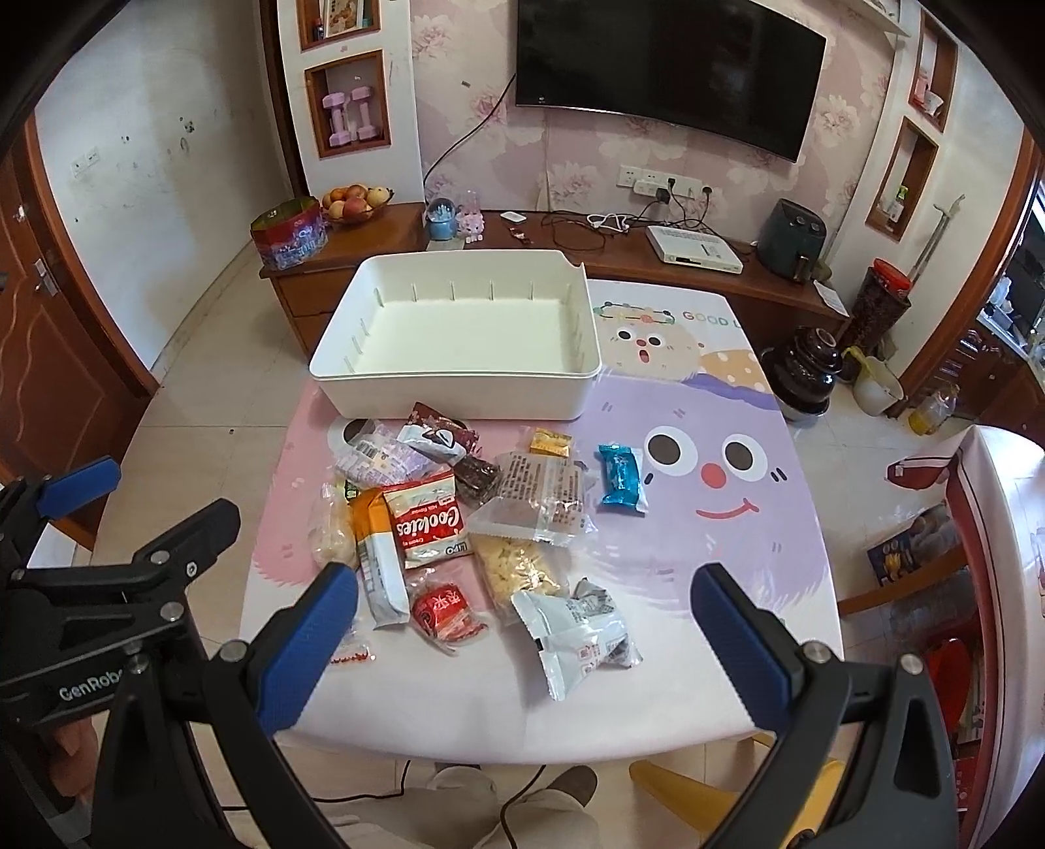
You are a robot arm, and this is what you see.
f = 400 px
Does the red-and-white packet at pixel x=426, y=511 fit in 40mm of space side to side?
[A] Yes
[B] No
B
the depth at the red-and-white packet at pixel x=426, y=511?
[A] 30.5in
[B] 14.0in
B
